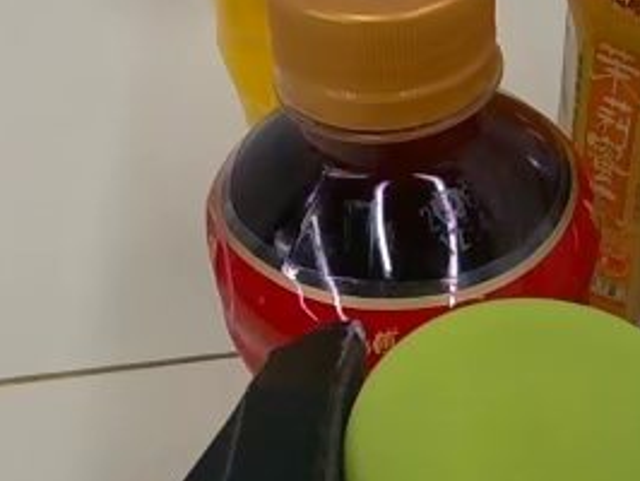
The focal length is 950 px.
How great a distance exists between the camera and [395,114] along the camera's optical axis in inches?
4.75

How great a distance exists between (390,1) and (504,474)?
6.3 centimetres

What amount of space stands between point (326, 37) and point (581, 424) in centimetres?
6.0

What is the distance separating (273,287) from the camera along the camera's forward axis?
13.8 cm

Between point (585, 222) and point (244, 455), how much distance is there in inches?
3.43

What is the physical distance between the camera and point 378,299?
130 mm

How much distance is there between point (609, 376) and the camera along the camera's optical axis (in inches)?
3.03

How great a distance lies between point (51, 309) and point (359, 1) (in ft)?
0.68

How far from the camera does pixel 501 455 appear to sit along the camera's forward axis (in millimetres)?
72

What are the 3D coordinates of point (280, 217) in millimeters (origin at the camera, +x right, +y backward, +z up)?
(-5, -138, 3)

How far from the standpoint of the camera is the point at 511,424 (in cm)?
7.5

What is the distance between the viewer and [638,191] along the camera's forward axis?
0.23m

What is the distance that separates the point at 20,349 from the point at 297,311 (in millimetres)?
174

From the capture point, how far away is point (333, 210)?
13.4 centimetres

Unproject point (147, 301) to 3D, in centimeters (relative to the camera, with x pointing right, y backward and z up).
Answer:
(-5.1, -29.4, -1.9)

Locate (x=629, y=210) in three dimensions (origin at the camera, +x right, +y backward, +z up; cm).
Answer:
(7.8, -23.3, 0.7)

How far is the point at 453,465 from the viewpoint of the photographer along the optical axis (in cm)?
7.2
